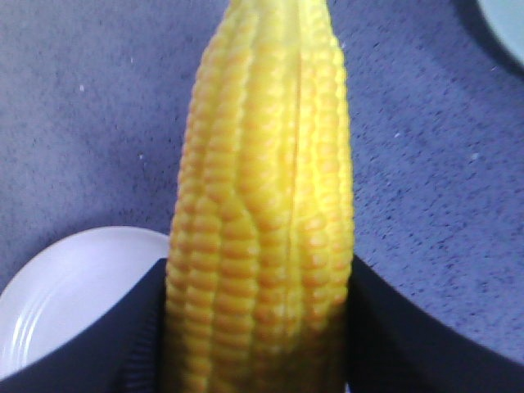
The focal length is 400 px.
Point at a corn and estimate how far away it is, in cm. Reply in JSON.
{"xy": [260, 253], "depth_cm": 8.5}
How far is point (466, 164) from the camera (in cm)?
27.7
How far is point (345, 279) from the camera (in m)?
0.098
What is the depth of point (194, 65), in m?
0.324
